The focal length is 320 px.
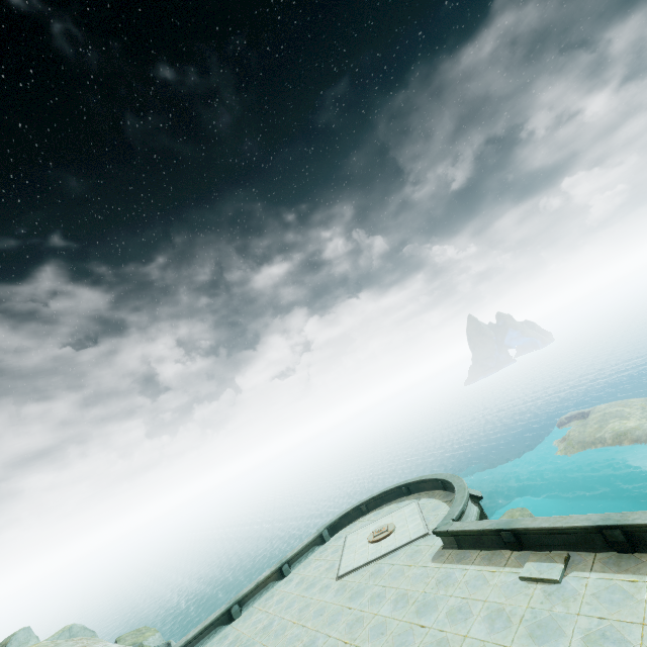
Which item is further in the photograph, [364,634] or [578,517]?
[364,634]

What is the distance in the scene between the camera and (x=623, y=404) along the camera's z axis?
45875 millimetres

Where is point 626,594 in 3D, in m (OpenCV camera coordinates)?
(8.29, 7.43, 8.86)

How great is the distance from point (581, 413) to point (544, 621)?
184 ft

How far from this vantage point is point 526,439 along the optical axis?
253ft

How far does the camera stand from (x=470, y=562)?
13.5m

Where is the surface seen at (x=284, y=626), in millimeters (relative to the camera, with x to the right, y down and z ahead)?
(-1910, 14858, 15875)

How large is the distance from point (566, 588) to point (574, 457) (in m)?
41.8

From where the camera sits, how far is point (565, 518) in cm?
1172

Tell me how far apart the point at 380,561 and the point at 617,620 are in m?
11.2

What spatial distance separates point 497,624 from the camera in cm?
999

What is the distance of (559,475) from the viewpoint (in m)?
41.9

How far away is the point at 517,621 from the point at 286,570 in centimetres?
1644

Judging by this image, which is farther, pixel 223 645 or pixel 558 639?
pixel 223 645

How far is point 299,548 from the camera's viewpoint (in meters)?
22.8

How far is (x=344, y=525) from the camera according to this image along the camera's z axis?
2523 centimetres

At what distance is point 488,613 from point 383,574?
6.54 meters

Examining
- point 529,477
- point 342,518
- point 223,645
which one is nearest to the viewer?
point 223,645

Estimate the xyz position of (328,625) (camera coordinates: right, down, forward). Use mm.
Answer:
(200, 13256, 14211)

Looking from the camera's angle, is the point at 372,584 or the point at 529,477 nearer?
the point at 372,584

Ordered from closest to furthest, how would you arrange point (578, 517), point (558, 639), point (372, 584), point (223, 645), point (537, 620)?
point (558, 639) < point (537, 620) < point (578, 517) < point (372, 584) < point (223, 645)

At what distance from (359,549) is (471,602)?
977 cm

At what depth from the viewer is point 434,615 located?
11.7 metres
